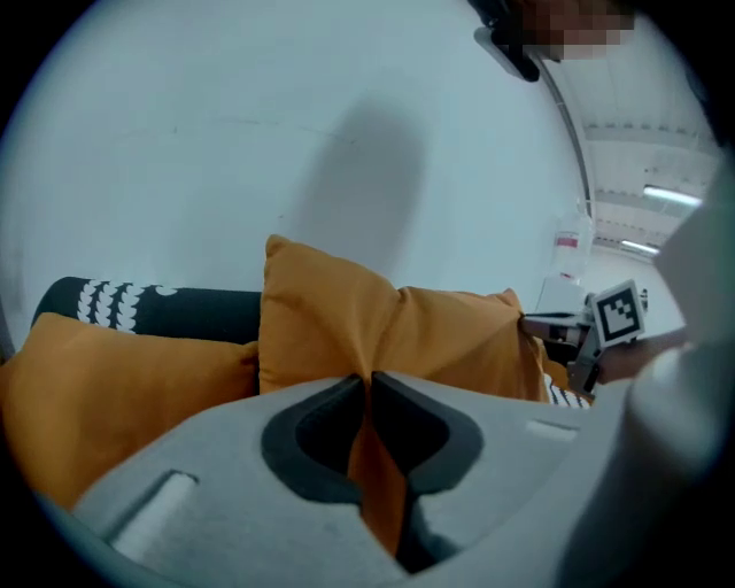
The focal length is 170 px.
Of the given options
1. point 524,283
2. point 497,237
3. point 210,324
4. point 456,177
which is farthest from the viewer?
point 524,283

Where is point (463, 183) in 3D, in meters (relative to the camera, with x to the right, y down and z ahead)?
(0.263, -0.300, 0.399)

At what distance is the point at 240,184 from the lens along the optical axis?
0.752 ft

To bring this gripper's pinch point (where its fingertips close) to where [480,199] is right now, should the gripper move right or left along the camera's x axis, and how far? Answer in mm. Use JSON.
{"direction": "right", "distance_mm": 336}

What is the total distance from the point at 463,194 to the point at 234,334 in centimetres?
60.1

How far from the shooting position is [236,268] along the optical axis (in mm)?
264

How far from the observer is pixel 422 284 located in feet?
1.417

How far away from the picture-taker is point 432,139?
32.9cm

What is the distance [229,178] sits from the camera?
0.714 feet

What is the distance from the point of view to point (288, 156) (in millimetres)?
245

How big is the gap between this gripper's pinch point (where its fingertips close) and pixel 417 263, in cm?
34.3

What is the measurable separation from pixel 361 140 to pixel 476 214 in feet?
1.255

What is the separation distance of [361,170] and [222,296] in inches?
13.34

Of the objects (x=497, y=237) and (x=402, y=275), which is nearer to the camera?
(x=402, y=275)

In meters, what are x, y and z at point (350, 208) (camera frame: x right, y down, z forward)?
(-0.034, -0.161, 0.315)

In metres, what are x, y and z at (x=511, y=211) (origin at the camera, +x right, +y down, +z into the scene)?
(0.555, -0.309, 0.524)

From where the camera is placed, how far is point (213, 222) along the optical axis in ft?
0.747

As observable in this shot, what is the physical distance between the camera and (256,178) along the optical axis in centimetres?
23.7

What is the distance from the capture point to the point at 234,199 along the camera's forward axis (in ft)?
0.764

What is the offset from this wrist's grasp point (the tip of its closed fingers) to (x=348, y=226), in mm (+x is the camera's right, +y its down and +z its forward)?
(-47, -179, 214)

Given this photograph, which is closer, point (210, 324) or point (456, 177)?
point (210, 324)

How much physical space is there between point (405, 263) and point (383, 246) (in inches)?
2.87

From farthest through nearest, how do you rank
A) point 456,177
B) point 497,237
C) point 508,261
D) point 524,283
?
point 524,283
point 508,261
point 497,237
point 456,177

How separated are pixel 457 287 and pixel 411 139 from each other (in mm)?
418

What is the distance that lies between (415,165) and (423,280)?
0.277 metres
